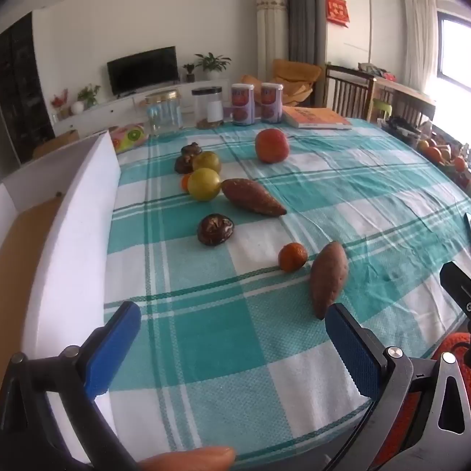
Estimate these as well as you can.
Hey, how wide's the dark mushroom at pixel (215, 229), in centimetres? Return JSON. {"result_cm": 4.0}
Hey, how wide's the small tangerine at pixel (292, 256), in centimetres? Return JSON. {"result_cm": 3.4}
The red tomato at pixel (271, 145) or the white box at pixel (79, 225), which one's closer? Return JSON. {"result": "white box"}
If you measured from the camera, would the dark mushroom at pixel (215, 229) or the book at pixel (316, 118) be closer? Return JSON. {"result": "dark mushroom"}
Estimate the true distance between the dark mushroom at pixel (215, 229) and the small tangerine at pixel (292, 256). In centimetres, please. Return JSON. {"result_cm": 9.7}
